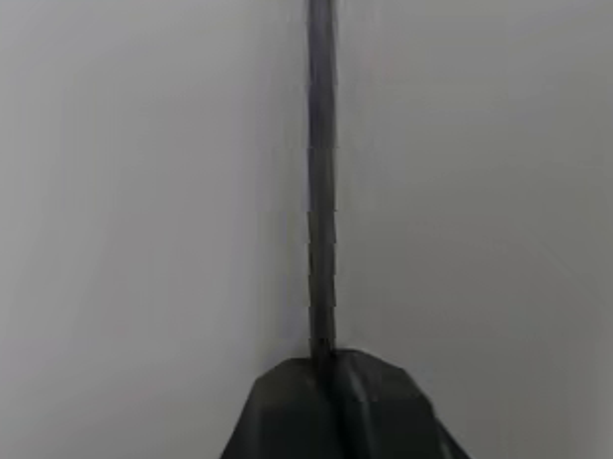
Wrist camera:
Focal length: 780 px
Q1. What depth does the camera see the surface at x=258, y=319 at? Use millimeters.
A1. About 98 mm.

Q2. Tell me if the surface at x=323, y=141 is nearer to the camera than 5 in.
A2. Yes.

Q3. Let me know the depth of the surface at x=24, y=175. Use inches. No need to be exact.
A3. About 4 in from the camera.

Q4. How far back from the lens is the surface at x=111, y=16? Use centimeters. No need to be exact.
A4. The depth is 9 cm.

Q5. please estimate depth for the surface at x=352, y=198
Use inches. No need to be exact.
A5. Somewhere near 4 in.

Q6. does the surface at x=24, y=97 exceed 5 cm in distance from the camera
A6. Yes.

